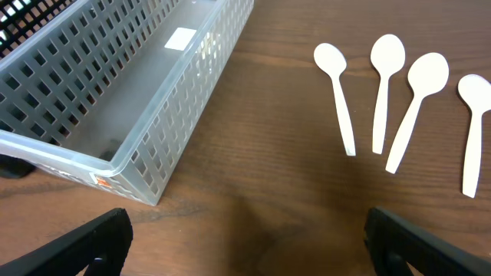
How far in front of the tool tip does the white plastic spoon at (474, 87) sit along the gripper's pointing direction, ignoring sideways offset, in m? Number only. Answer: 0.200
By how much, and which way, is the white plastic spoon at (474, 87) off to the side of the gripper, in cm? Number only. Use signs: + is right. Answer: 25.3
